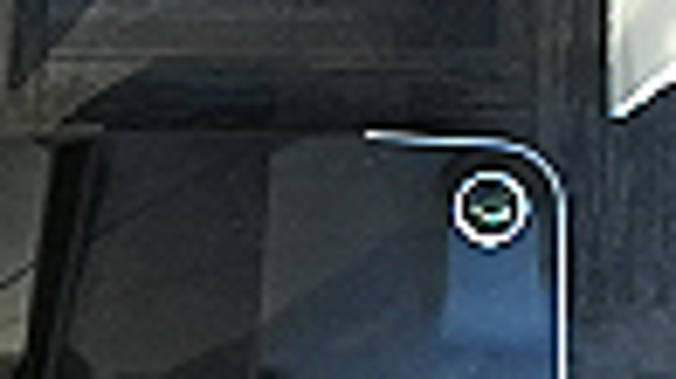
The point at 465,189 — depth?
45.0 centimeters
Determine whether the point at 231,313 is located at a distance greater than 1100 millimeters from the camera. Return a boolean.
false
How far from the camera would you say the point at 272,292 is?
47.7 centimeters
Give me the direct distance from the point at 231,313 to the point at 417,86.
37.9 centimeters
